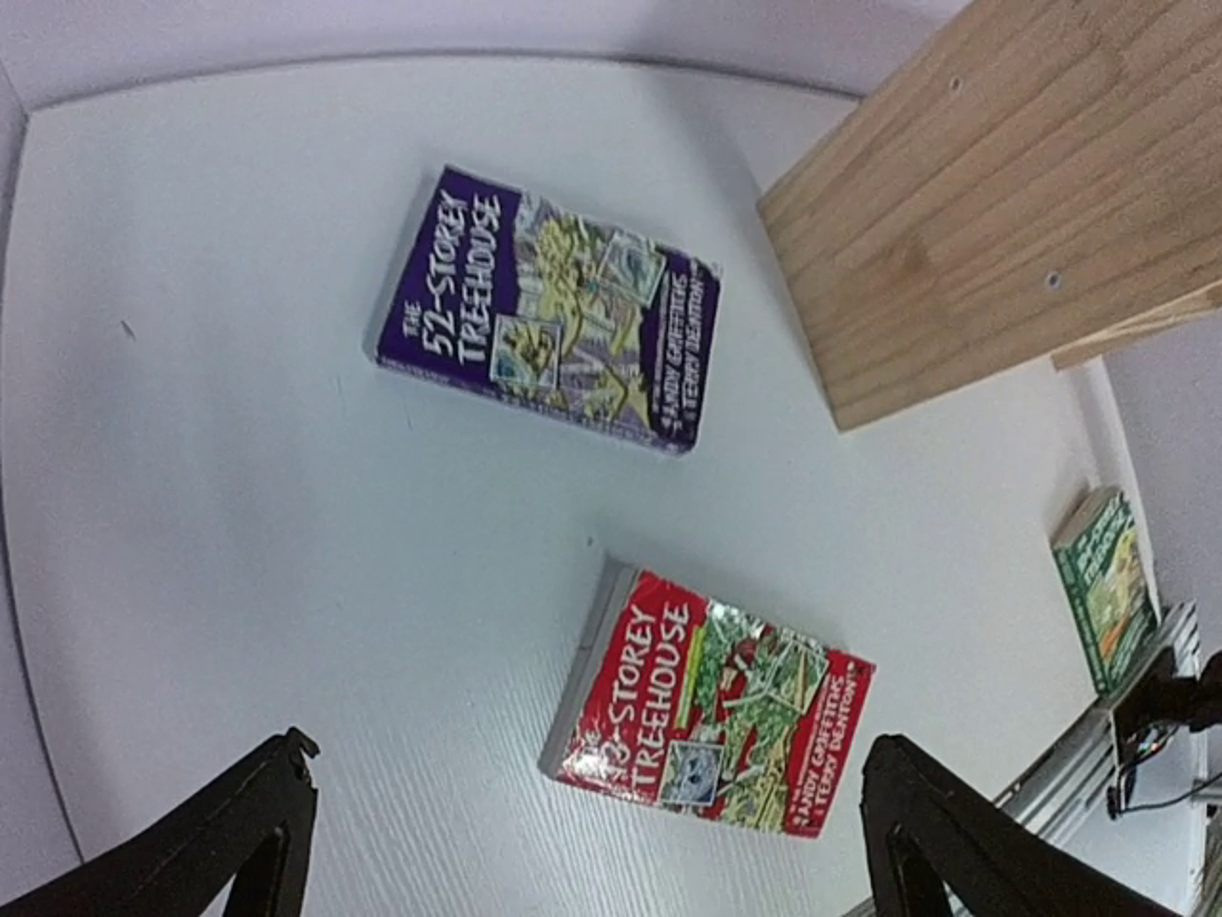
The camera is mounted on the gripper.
### If the image were rotated 180 degrees in its own plane, which side of the green book at (1096, 553) would the red book at (707, 711) be on, right or left?
A: left B: right
B

### True or false: from the camera, it is false that the red book at (707, 711) is left of the green book at (1096, 553)?
A: true B: false
B

### Would the green book at (1096, 553) need a longer hook than the red book at (707, 711) to pull it in to the camera?
A: yes B: no
A

